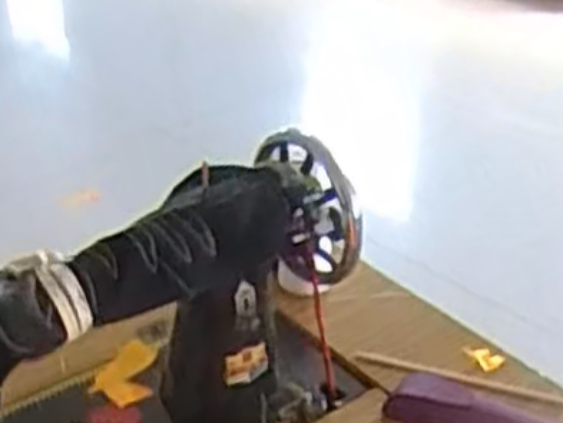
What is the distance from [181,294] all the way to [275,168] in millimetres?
141

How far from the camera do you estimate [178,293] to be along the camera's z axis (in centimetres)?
77.5

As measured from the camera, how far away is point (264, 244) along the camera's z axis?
79.0cm

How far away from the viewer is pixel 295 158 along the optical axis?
34.07 inches

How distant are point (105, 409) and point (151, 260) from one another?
0.557ft

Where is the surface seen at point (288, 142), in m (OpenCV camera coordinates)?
(0.006, -0.057, 0.867)

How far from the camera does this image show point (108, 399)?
0.876 m

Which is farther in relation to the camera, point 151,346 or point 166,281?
point 151,346

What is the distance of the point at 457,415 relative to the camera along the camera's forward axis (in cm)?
83.8

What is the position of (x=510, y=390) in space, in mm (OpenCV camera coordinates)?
(196, 153, 879)

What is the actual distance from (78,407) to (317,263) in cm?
23.7

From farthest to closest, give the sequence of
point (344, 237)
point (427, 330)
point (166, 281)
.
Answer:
point (427, 330) → point (344, 237) → point (166, 281)

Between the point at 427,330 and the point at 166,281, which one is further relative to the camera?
the point at 427,330

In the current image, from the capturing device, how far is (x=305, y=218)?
2.649 feet

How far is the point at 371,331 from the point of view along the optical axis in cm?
96.4

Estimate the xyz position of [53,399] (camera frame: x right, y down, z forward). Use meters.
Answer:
(-0.195, 0.161, 0.887)

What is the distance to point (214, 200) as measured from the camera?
2.671 feet

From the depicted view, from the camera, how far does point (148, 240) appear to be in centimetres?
78.9

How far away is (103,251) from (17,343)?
0.106 m

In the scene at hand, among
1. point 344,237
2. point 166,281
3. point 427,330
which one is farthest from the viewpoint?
point 427,330

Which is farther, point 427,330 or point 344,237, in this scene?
point 427,330

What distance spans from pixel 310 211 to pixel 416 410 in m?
0.191

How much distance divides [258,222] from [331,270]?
11.3 cm
